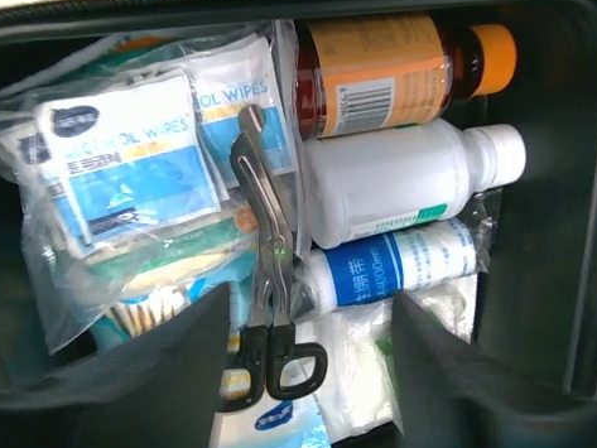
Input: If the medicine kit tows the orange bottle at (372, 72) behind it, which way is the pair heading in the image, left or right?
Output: left
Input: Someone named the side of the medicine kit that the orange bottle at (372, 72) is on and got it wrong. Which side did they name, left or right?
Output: left
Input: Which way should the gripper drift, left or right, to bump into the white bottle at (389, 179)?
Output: right
